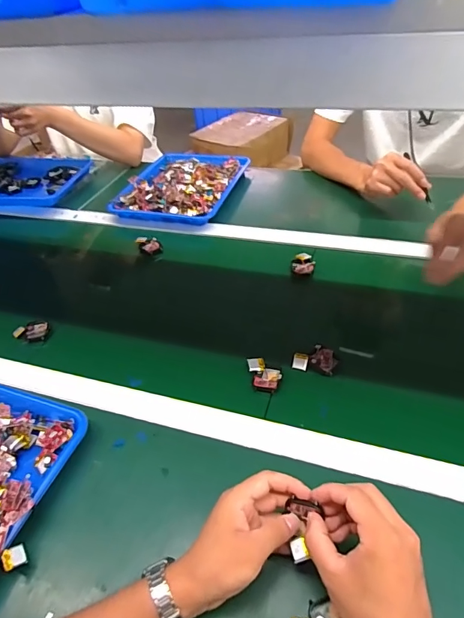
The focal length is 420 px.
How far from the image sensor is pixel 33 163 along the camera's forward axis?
1084mm

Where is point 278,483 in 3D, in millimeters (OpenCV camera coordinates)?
(43, 162, 385)

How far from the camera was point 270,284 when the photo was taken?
51.92 inches

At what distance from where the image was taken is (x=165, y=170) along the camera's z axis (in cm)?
103.0

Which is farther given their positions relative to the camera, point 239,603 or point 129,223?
point 129,223

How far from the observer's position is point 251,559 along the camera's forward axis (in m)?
0.344

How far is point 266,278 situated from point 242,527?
996mm

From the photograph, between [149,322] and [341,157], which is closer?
[341,157]

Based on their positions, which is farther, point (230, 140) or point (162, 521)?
point (230, 140)

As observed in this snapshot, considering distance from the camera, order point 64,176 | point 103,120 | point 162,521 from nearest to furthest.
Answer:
1. point 162,521
2. point 64,176
3. point 103,120

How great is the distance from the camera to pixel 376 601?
0.301 meters

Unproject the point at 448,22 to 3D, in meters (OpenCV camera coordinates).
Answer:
(0.113, -0.150, 0.232)

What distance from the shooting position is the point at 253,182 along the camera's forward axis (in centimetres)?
102.3

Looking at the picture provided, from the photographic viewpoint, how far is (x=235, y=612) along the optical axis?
37.1 cm

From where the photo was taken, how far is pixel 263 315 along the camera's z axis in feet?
4.380

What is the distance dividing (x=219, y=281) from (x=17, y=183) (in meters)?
0.604

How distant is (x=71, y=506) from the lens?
0.446 m

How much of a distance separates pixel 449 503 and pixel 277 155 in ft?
7.408

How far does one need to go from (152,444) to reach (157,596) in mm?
187

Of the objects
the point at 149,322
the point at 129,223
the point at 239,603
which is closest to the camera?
the point at 239,603

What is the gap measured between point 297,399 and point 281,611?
23.0 cm

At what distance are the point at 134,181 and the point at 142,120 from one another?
24.2 cm

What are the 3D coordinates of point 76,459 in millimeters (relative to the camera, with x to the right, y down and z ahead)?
(-185, 179, 484)
